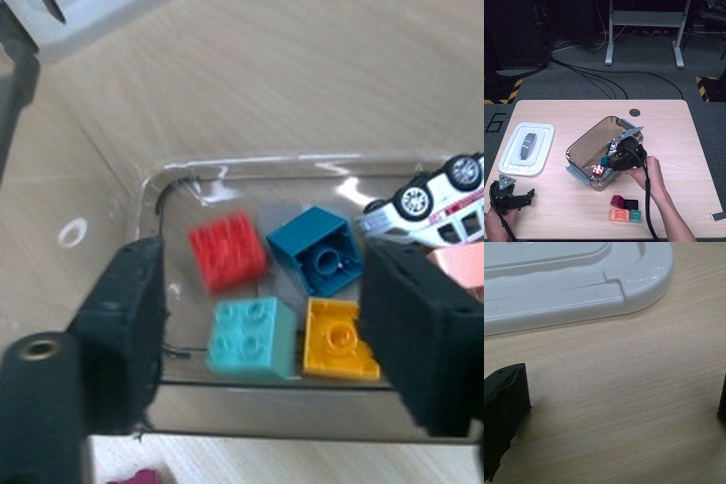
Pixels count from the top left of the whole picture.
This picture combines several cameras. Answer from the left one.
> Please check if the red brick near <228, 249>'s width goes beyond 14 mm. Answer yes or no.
Yes
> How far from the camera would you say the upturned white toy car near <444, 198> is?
193 mm
